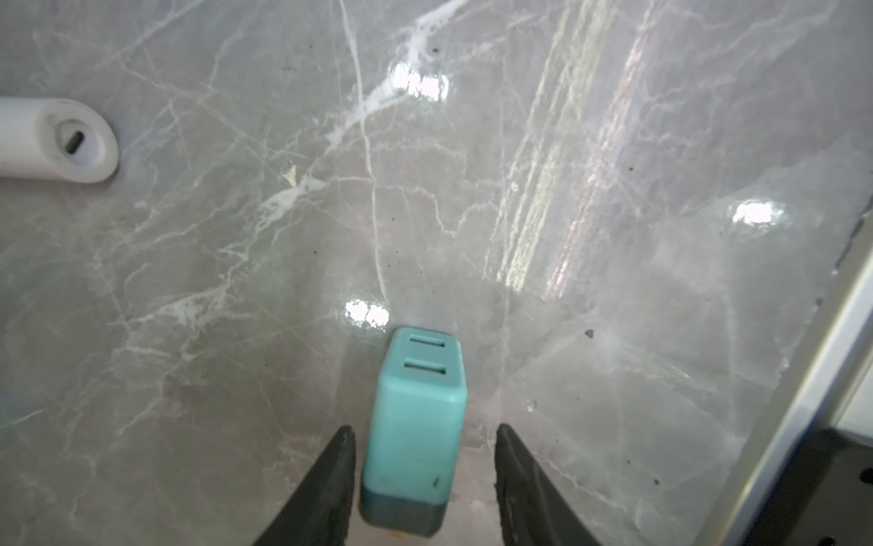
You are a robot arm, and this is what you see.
**I'm aiming for the charging port located at (75, 143): left or right from here?
1. right
2. left**
2. left

**Determine the displacement, expressed in the gripper frame, that brings the fingertips to the teal USB adapter located at (415, 415). Answer in inches.**
Left: 0.1 inches, then up: 0.6 inches, then back: 0.2 inches

**Does the TCP fall short of the charging port located at (75, 143) after 4.2 inches along its heading?
1. No
2. Yes**
1. No

